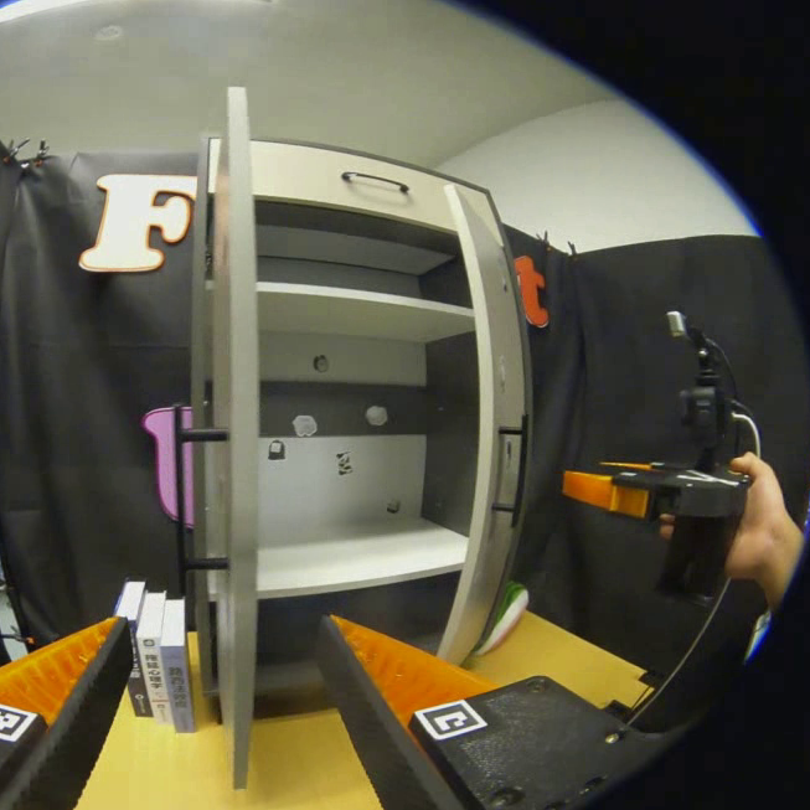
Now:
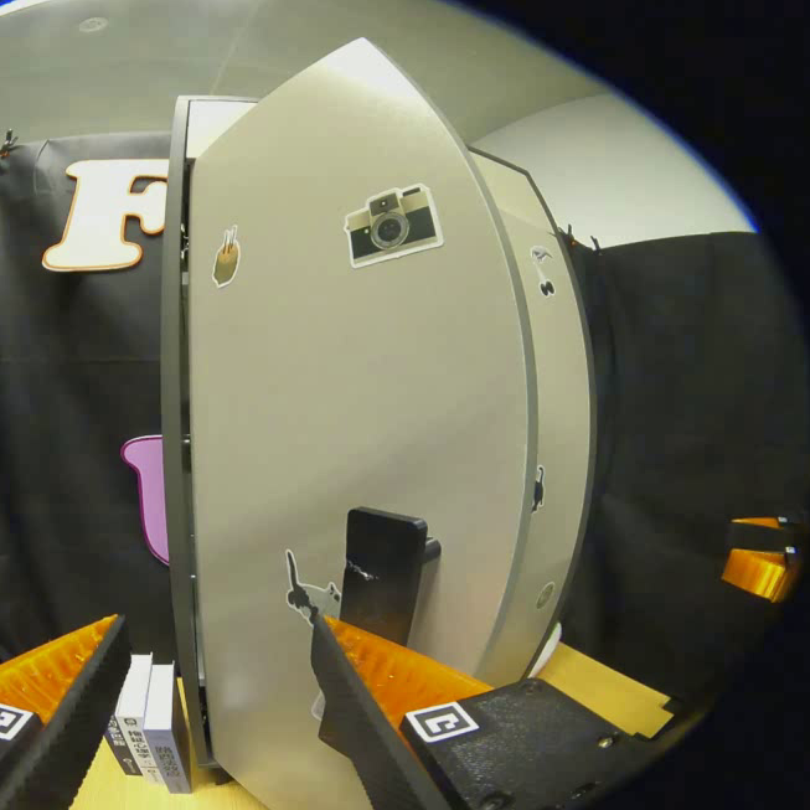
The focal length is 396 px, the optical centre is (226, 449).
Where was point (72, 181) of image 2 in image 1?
[102, 193]
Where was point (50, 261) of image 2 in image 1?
[86, 262]
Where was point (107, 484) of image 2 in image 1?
[129, 450]
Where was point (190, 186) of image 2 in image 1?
[213, 217]
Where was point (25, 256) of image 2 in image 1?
[62, 256]
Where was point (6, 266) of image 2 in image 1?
[45, 264]
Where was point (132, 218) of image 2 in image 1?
[155, 228]
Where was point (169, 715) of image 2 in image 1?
[181, 644]
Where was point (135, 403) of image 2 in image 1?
[157, 382]
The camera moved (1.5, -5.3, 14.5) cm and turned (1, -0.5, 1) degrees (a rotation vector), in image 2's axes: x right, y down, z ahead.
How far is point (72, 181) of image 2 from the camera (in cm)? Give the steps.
Match in image 1: (102, 193)
Lens distortion: too large to triangulate
Depth ≈ 56.4 cm
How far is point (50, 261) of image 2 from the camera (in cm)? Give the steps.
Match in image 1: (86, 262)
Lens distortion: too large to triangulate
Depth ≈ 58.1 cm
